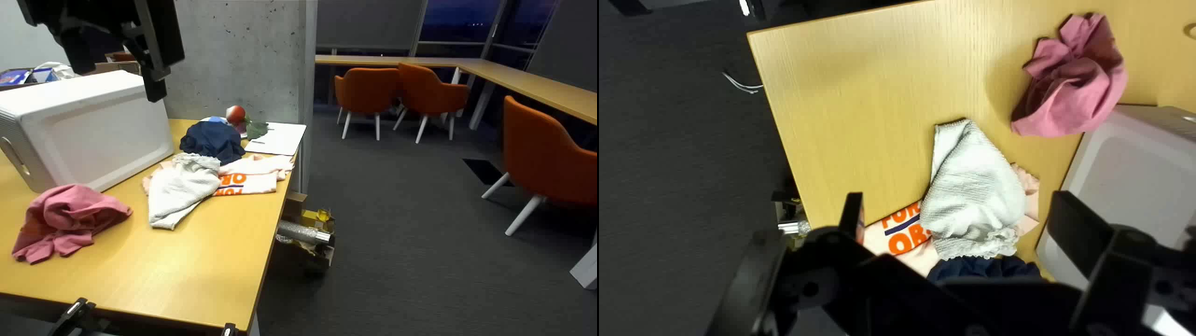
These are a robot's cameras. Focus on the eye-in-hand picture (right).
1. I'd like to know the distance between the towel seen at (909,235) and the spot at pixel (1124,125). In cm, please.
Approx. 45.2 centimetres
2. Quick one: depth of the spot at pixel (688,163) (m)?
Approx. 1.257 metres
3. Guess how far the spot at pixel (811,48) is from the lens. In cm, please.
Approx. 47.7 centimetres
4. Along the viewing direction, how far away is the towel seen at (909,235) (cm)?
Approx. 66.4 centimetres
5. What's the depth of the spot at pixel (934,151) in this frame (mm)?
Approx. 593 millimetres
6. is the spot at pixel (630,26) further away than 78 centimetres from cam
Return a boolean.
True
